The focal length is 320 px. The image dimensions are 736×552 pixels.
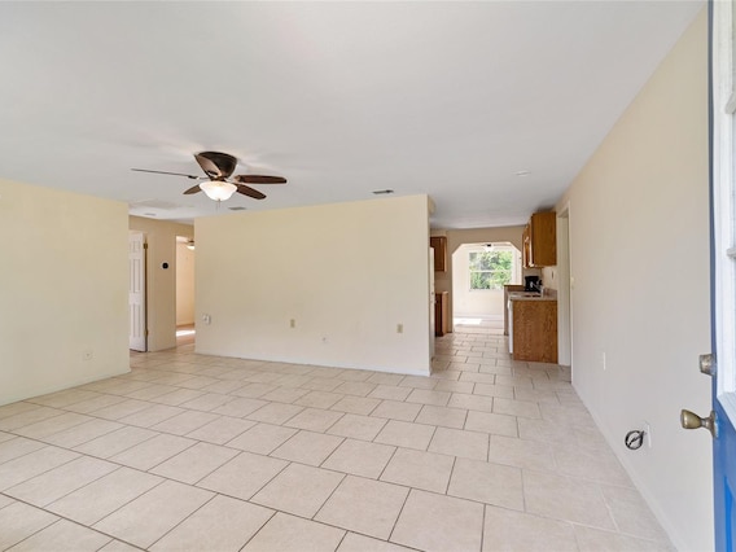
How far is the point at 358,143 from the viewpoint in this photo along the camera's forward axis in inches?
99.1

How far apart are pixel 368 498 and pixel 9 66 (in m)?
2.87

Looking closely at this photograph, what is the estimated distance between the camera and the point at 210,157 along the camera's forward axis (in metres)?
2.65

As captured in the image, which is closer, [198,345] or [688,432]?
[688,432]

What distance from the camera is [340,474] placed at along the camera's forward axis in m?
2.06

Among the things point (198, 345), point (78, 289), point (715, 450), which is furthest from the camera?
point (198, 345)

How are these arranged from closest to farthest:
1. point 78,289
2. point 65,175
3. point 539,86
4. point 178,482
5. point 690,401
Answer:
point 690,401 → point 539,86 → point 178,482 → point 65,175 → point 78,289

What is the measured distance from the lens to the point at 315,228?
4.74 metres

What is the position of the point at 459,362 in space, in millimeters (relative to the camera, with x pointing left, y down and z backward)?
(-1354, 1263, -4674)

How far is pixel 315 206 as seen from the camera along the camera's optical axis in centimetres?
471

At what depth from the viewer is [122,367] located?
4559 mm

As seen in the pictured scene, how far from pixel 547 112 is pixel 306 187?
2569 mm

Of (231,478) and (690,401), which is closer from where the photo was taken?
(690,401)

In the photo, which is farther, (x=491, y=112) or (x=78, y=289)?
(x=78, y=289)

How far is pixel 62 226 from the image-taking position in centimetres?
399

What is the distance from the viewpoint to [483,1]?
1.20 metres

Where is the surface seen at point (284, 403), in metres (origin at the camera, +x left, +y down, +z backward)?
(0.82, 1.28, -3.30)

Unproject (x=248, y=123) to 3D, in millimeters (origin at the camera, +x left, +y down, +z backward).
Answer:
(791, -1017, -2211)

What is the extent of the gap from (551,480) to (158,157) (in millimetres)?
3742

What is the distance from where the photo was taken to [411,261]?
13.7 feet

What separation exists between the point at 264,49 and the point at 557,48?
132cm

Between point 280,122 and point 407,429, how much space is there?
8.20 ft

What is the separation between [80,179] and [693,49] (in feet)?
16.0
